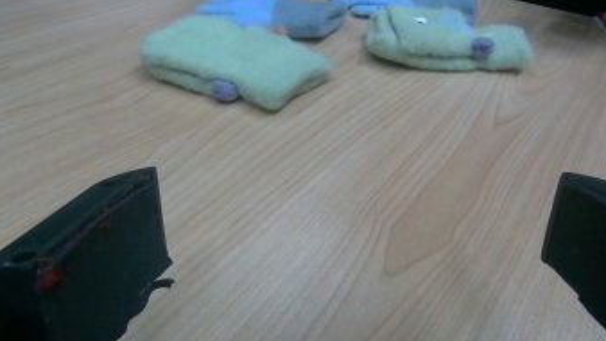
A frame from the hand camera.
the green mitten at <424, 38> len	11.4cm
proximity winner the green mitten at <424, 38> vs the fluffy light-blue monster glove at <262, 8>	The green mitten
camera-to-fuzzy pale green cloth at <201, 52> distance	24.1cm
